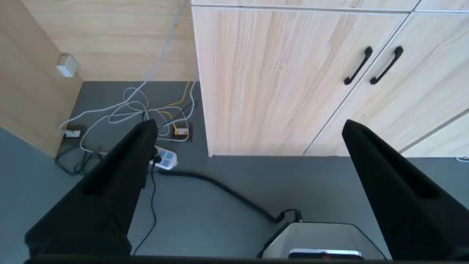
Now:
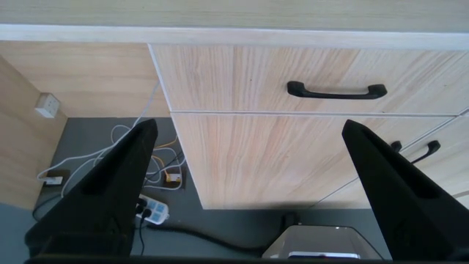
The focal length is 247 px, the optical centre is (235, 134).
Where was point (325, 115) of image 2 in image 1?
[309, 11]
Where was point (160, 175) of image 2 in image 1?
[168, 128]
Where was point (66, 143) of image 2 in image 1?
[82, 102]
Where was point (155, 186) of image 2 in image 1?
[165, 138]
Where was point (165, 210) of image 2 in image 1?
[174, 157]
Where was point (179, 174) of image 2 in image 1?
[186, 129]
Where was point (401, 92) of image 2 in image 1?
out of view
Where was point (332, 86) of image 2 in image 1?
out of view
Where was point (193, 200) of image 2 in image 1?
[199, 150]
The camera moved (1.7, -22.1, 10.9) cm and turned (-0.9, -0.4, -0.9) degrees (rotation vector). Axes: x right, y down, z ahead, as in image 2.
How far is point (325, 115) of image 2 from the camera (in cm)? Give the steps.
Same point in image 1: (309, 11)
Lens distortion: small
Without the rotation = (309, 11) rotated by (0.9, 0.4, 0.9) degrees = (313, 7)
Disparity in y = 7 - 115 = -108 px
Pixels from centre = 7 - 134 = -127 px
Depth = (focal length * move down - pixels from centre * move ahead) / disparity = (247 * (-22.1) - (-127) * 10.9) / (-108) = (-5458.7 - (-1384.3)) / (-108) = -4074.4 / (-108) = 37.7 cm
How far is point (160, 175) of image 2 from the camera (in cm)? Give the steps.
Same point in image 1: (168, 128)
Lens distortion: small
Without the rotation = (168, 128) rotated by (0.9, 0.4, 0.9) degrees = (170, 123)
Disparity in y = 123 - 175 = -52 px
Pixels from centre = 123 - 134 = -11 px
Depth = (focal length * move down - pixels from centre * move ahead) / disparity = (247 * (-22.1) - (-11) * 10.9) / (-52) = (-5458.7 - (-119.9)) / (-52) = -5338.8 / (-52) = 102.7 cm
